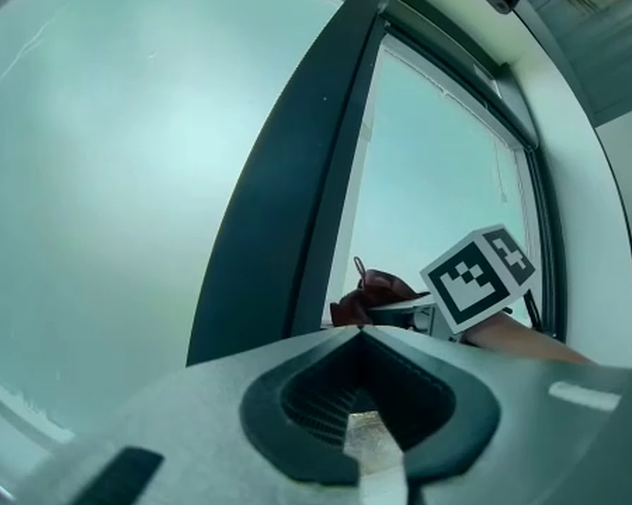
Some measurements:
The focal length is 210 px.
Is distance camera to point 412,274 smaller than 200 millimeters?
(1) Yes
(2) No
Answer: (2)
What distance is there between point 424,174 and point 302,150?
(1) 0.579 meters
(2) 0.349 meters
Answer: (2)
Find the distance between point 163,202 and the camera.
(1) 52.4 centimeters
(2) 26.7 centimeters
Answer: (2)
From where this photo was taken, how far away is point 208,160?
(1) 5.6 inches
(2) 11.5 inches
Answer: (2)
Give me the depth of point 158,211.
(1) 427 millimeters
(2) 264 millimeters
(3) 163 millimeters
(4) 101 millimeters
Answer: (2)
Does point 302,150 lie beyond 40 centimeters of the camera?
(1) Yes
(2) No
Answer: (2)
